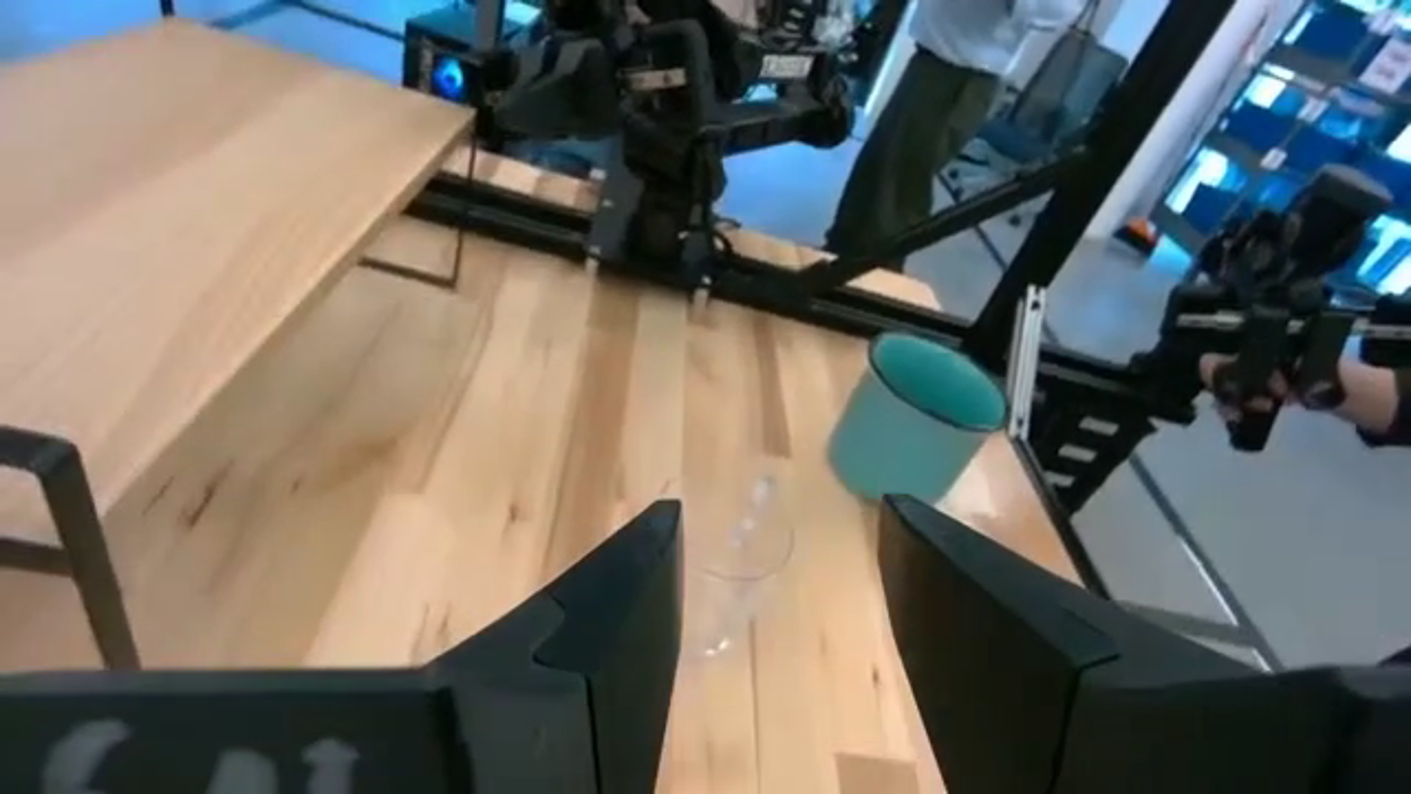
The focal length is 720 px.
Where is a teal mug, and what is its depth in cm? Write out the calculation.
Position in the image: (922, 411)
Edges: (849, 398), (975, 453)
Span in pixels = √((975 − 849)² + (453 − 398)²) = 137 px
Actual span ≈ 9.5 cm
Depth = focal length × actual span / span in pixels = 720 × 9.5 / 137 = 49.9 cm
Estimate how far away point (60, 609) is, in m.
0.304
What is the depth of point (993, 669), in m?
0.072
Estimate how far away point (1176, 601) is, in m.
1.923
